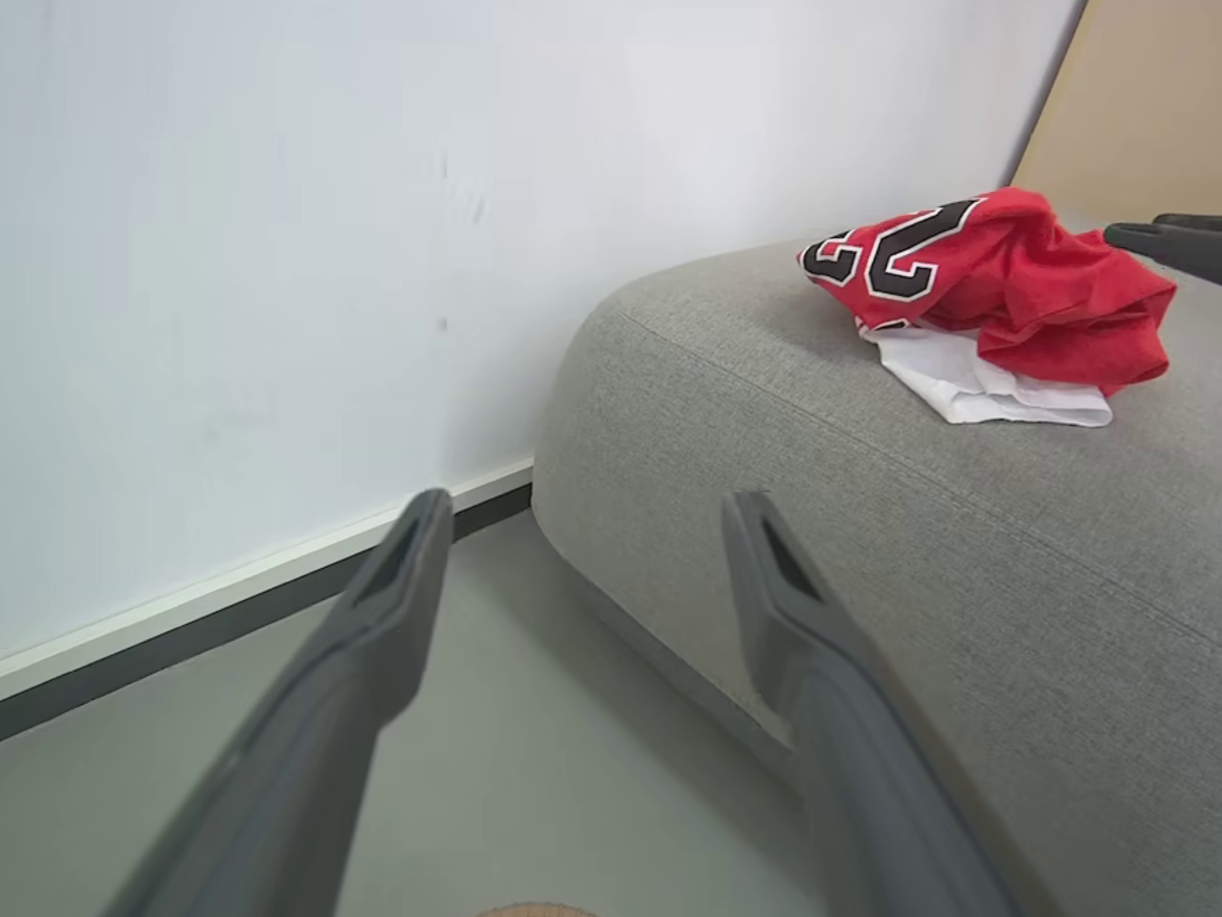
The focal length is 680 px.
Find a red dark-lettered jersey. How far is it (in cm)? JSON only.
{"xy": [970, 264], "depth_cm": 37.5}
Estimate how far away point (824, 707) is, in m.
0.078
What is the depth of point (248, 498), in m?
0.524
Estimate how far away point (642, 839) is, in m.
0.502
